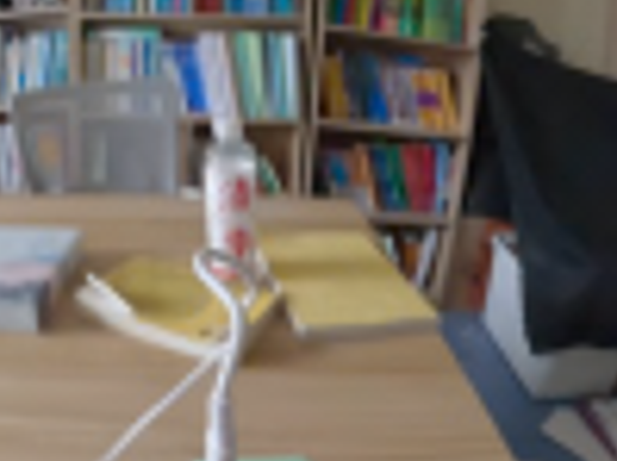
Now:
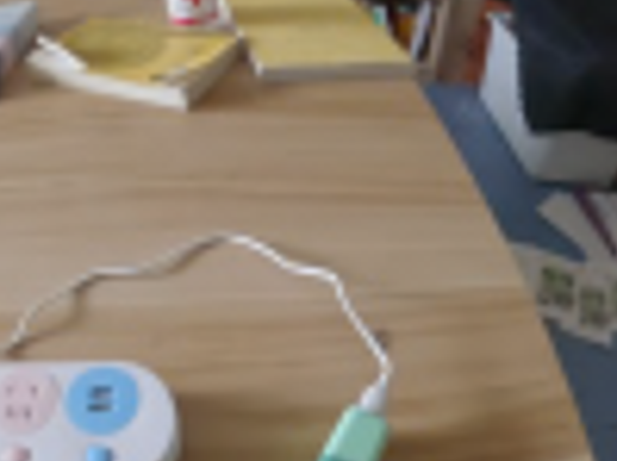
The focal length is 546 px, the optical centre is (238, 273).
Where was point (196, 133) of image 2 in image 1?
[241, 391]
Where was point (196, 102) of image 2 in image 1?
[240, 360]
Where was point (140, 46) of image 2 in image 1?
[185, 296]
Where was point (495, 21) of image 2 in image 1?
[498, 244]
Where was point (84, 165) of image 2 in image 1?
[135, 415]
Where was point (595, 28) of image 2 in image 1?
[594, 239]
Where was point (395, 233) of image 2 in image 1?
out of view
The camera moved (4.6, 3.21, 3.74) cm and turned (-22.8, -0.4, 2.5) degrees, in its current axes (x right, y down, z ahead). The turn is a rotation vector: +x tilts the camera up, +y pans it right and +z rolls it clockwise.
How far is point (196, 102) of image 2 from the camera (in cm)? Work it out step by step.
In image 1: (240, 360)
Lens distortion: small
Corrected for the turn = (240, 360) rotated by (22.8, 0.4, -2.5) degrees = (243, 139)
Shift in x = 243 - 196 = 47 px
Pixels from centre = 243 - 238 = 5 px
Depth = (focal length * move right - pixels from centre * move ahead) / shift = (546 * 4.6 - 5 * 3.74) / 47 = (2511.6 - 18.7) / 47 = 2492.9 / 47 = 53.0 cm
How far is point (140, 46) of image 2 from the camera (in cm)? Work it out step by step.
In image 1: (185, 296)
Lens distortion: too large to triangulate
Estimated depth ≈ 56.5 cm
